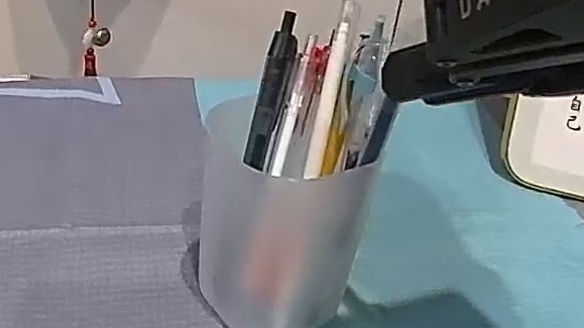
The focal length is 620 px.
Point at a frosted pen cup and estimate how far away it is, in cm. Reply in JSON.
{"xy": [277, 242], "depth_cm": 25.0}
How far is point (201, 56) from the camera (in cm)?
69.1
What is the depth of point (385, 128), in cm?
25.3
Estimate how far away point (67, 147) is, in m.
0.39
